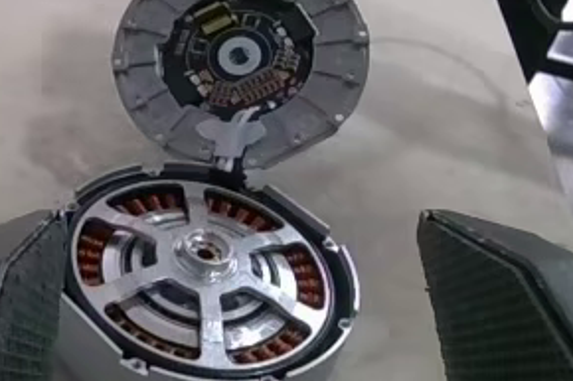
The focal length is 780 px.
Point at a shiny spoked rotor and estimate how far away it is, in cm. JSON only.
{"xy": [200, 279], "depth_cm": 21.1}
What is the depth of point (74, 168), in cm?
27.7
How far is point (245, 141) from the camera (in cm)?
26.1
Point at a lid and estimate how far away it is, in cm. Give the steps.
Location: (240, 58)
Edge pixels: (129, 111), (353, 2)
Apparent span = √((353 − 129)² + (111 − 2)²) = 249 px
Actual span ≈ 8.3 cm
Depth = focal length × actual span / apparent span = 780 × 8.3 / 249 = 26.0 cm
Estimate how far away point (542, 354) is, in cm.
7.1
